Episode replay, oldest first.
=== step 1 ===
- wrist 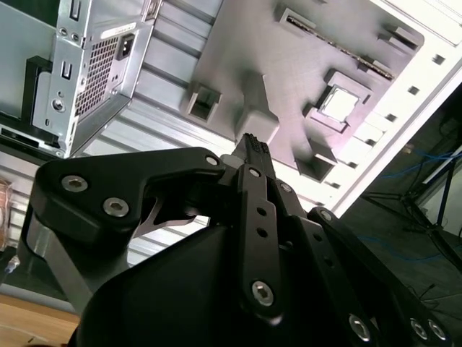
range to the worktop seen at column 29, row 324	86.1 cm
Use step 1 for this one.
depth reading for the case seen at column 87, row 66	18.7 cm
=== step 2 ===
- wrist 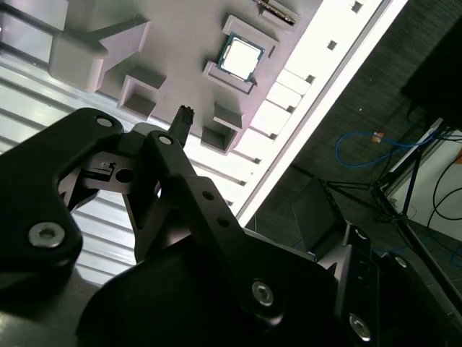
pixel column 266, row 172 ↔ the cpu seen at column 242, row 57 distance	16.3 cm
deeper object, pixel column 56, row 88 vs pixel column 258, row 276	Pixel column 56, row 88
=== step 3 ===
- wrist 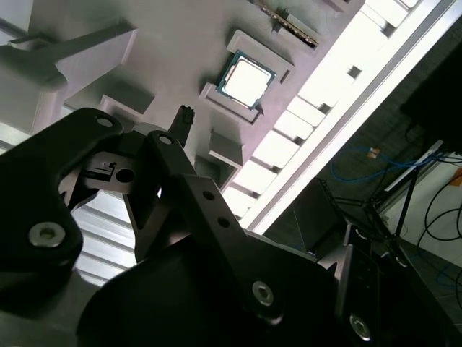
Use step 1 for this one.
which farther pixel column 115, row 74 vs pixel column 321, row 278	Pixel column 115, row 74
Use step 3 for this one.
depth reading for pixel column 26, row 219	5.9 cm
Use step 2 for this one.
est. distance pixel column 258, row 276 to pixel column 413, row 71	136.7 cm
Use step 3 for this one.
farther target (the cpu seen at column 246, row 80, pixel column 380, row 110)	Pixel column 380, row 110
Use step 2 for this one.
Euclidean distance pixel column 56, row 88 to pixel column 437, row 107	121.5 cm
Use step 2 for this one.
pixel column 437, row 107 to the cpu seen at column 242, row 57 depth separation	75.7 cm
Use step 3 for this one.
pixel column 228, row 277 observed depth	6.5 cm
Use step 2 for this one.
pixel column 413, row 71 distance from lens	113.9 cm
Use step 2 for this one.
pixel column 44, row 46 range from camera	30.2 cm
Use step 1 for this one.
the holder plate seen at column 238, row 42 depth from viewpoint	32.4 cm
